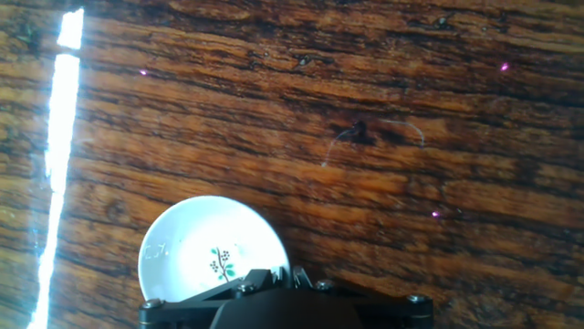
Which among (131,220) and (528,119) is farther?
(131,220)

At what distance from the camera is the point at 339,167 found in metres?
0.26

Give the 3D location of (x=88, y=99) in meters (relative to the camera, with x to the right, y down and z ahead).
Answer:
(-0.143, -0.042, 0.286)

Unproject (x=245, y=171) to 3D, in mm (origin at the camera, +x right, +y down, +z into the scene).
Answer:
(-33, 7, 274)

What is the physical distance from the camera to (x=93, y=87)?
284 mm

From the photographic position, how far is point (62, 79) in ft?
0.94

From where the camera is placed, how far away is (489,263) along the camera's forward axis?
0.26 m

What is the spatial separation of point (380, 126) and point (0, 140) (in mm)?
271

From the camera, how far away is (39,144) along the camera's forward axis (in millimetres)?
296

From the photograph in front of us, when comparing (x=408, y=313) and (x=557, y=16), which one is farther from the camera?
(x=557, y=16)

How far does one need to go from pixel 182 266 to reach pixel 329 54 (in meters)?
0.15

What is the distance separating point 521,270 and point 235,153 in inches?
7.62

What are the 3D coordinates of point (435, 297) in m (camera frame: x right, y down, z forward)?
(0.090, 0.087, 0.265)

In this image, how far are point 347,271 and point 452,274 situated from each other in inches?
2.58

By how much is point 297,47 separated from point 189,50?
0.07 m

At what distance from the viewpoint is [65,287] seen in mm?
308

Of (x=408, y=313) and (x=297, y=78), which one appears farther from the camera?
(x=297, y=78)

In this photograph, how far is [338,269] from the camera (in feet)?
0.89

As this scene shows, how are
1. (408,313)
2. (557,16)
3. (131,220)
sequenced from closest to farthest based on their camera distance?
1. (408,313)
2. (557,16)
3. (131,220)

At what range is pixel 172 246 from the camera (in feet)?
0.78

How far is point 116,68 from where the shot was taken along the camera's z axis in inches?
11.02

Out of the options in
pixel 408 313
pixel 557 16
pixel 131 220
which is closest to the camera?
pixel 408 313

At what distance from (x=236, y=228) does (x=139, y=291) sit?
0.12m
